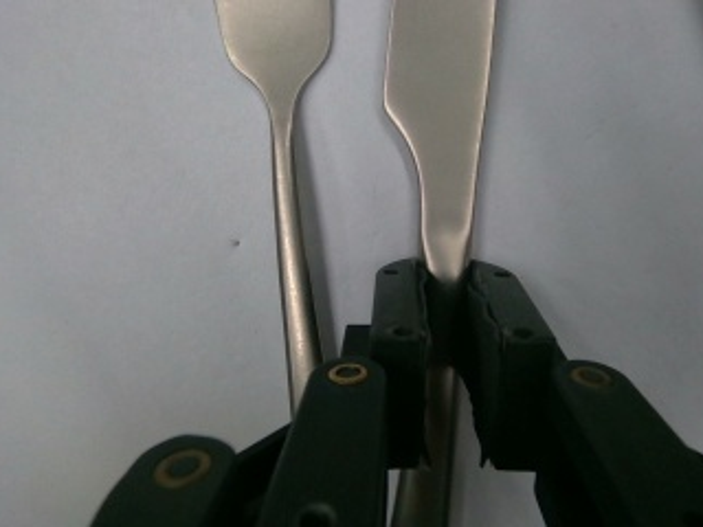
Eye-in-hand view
depth of the silver fork at (x=282, y=132) ... 100mm
camera depth of the point at (x=679, y=102) ... 89mm
depth of the silver table knife at (x=433, y=121) ... 80mm
the point at (x=460, y=501) depth from viewpoint ... 91mm
